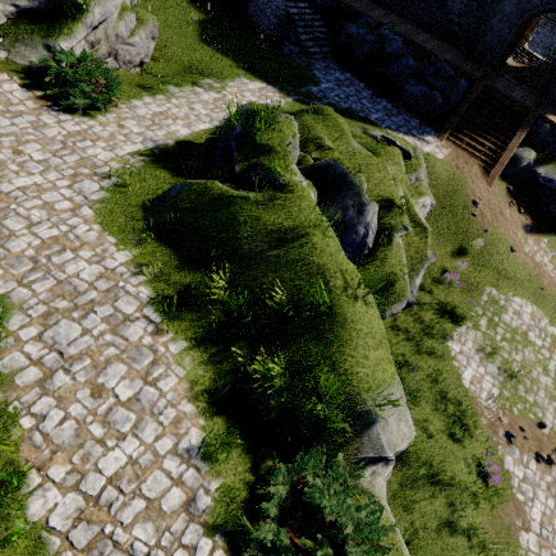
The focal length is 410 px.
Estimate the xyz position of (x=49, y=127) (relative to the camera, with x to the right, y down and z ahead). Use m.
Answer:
(-5.48, -3.67, 10.59)

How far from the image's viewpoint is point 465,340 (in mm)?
13322

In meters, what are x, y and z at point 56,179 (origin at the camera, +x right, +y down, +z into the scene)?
(-4.72, -2.14, 9.43)

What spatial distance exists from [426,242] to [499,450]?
6.63 meters

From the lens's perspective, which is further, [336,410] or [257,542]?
[336,410]

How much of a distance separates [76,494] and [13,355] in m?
2.27

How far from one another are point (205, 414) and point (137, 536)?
6.08ft

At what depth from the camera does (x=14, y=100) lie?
1077 centimetres

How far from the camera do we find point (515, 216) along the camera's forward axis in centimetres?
1797

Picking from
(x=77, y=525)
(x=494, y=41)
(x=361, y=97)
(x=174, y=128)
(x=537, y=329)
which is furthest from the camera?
(x=494, y=41)

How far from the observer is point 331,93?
1834cm

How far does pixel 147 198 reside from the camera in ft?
32.3

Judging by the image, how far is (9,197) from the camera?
868 cm

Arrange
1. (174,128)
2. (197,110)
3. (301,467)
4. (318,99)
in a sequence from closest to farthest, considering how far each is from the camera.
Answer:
(301,467), (174,128), (197,110), (318,99)

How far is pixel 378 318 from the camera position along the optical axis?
28.0 feet

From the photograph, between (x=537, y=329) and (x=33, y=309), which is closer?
(x=33, y=309)

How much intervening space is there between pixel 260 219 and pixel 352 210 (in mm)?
3944

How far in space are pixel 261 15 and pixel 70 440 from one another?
68.0 feet

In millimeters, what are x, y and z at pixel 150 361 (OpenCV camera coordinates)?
(-2063, 1373, 7041)

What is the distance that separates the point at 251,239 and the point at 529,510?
991 centimetres

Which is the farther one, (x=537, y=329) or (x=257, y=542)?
(x=537, y=329)

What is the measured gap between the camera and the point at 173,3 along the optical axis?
64.7ft

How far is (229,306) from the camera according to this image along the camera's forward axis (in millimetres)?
8146
